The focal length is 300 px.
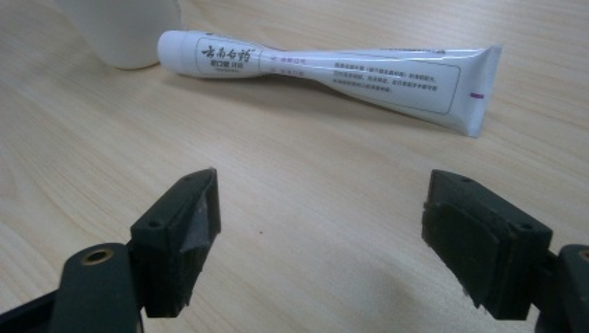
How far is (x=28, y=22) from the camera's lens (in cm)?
27.7

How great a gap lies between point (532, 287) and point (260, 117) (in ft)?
0.500

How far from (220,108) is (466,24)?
18.5cm

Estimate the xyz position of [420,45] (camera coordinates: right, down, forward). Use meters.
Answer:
(0.088, -0.084, 0.209)

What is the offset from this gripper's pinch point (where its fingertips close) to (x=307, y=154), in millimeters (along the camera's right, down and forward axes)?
(-1, -13, 55)

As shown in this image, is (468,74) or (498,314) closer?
(498,314)

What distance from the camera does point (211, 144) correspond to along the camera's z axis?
179 mm

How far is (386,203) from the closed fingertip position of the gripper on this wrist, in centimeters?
5.2

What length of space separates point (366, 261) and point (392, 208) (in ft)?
0.096

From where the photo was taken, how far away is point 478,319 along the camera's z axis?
0.386 feet

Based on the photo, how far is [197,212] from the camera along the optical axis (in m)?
0.080

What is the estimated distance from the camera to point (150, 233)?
0.064 m

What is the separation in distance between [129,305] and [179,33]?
183 mm

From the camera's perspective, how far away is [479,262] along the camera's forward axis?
7.1 cm

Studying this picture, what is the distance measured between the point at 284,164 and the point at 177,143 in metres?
0.068

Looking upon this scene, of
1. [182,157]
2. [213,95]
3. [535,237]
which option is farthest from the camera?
[213,95]

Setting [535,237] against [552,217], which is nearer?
[535,237]

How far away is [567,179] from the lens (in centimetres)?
14.5

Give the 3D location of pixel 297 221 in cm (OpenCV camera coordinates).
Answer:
(0.2, 2.7, 14.7)

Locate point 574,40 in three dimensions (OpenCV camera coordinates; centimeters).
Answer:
(18.4, -8.2, 19.7)

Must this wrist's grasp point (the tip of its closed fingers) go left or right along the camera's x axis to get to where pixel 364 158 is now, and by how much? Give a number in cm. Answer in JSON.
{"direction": "right", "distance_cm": 2.9}

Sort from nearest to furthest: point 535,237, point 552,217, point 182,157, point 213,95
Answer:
point 535,237 < point 552,217 < point 182,157 < point 213,95

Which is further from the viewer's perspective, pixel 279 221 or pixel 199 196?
pixel 279 221

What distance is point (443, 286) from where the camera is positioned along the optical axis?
0.125m

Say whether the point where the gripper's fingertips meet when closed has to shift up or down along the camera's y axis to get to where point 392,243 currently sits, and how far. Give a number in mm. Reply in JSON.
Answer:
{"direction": "down", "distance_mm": 29}

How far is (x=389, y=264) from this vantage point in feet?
0.433

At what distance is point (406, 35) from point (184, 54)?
6.06 inches
